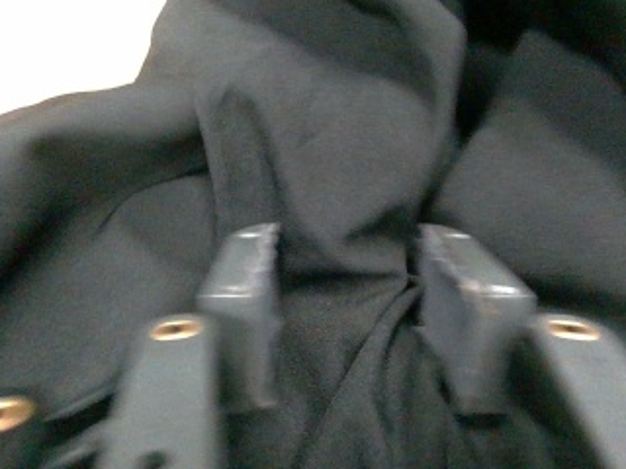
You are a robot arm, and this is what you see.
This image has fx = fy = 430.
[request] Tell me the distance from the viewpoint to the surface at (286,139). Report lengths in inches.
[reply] 5.2 inches.
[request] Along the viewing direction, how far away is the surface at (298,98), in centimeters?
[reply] Looks like 14.0 centimeters.
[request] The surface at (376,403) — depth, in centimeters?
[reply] 9.2 centimeters, roughly.
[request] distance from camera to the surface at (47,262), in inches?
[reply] Depth: 4.8 inches.
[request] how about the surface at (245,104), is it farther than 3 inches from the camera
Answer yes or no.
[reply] yes
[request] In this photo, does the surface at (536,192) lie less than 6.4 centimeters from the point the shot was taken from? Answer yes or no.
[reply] no
